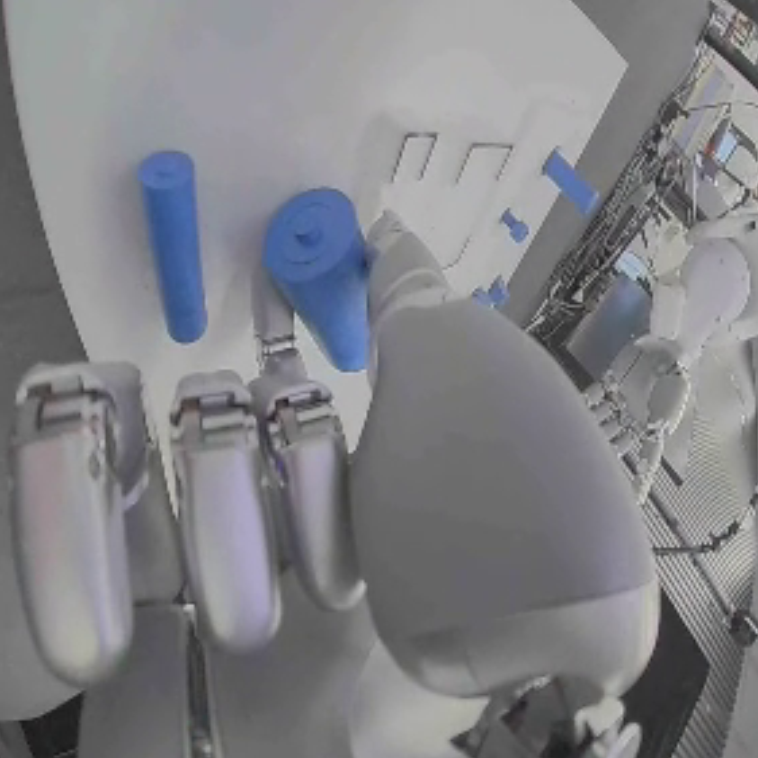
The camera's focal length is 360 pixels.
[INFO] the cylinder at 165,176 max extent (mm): 49
